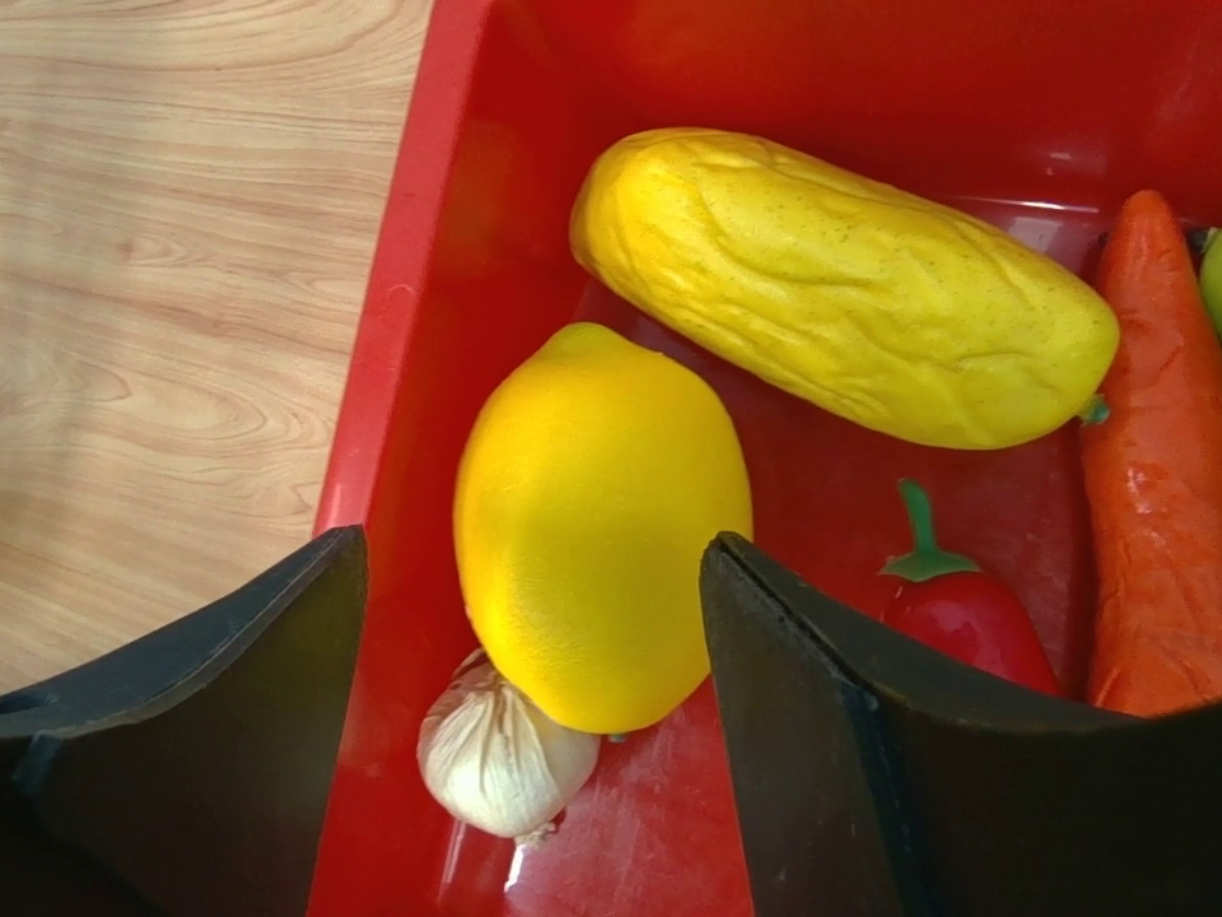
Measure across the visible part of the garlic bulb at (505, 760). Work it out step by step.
True span ≈ 3.9 cm
Endpoints: (431, 706), (566, 805)
Span in the image = √((566 − 431)² + (805 − 706)²) = 167 px
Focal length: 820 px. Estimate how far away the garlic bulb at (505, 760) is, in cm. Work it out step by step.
Distance = focal length × true span ÷ span in the image = 820 × 3.9 ÷ 167 = 19.1 cm
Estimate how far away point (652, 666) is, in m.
0.168
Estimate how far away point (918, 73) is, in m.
0.157
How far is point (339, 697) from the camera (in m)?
0.133
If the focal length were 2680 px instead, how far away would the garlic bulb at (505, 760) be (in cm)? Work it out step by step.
Distance = focal length × true span ÷ span in the image = 2680 × 3.9 ÷ 167 = 62.6 cm
